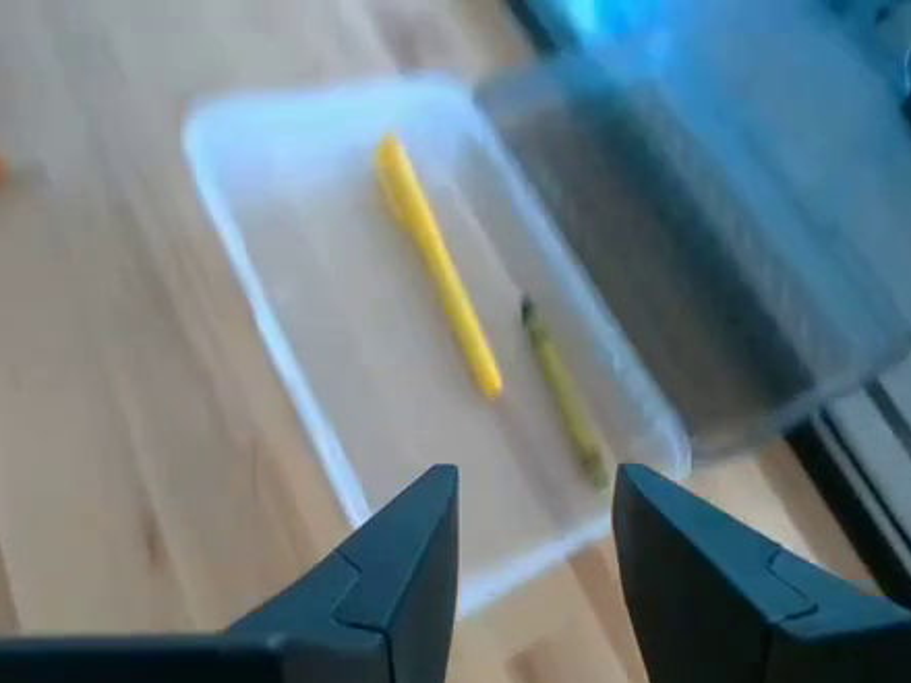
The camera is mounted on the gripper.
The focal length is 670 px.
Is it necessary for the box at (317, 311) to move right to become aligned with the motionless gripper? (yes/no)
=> Yes.
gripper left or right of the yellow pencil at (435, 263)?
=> Right.
